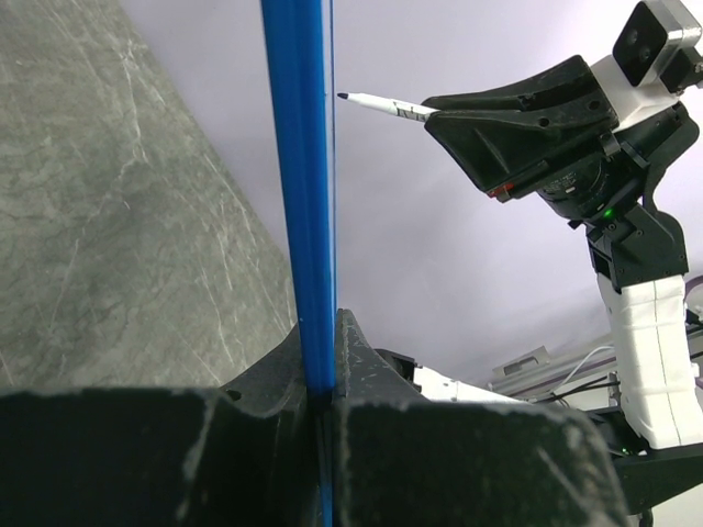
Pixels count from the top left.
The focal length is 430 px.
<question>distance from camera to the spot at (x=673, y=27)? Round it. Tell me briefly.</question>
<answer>Relative to the camera, the spot at (x=673, y=27) sits at a depth of 26 cm.</answer>
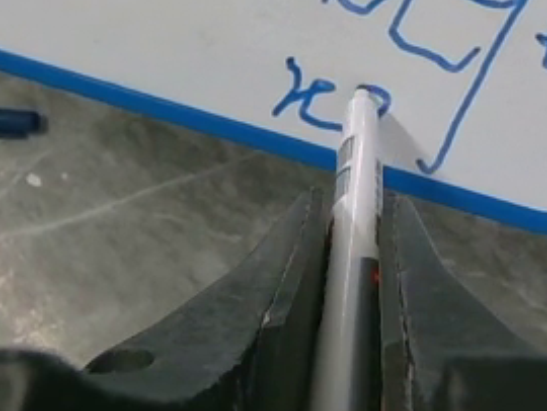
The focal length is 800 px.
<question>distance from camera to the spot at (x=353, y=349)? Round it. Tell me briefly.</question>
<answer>Relative to the camera, the spot at (x=353, y=349) sits at a depth of 11 cm.</answer>
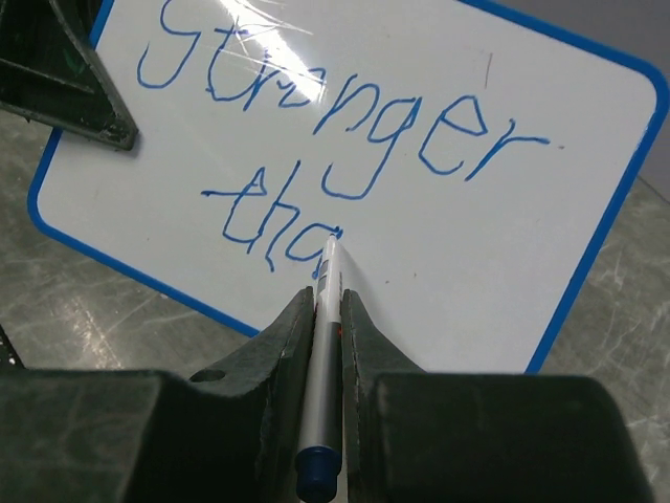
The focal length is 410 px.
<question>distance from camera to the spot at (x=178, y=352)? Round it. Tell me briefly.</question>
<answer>Relative to the camera, the spot at (x=178, y=352) sits at a depth of 40 cm.</answer>
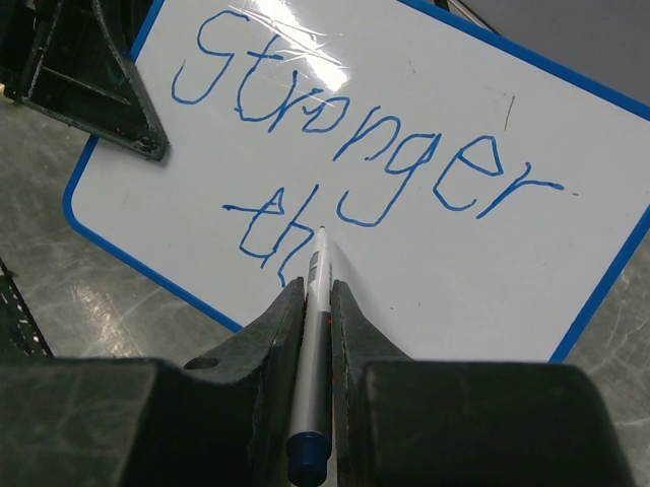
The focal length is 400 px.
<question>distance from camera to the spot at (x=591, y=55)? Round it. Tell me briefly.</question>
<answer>Relative to the camera, the spot at (x=591, y=55) sits at a depth of 56 cm.</answer>
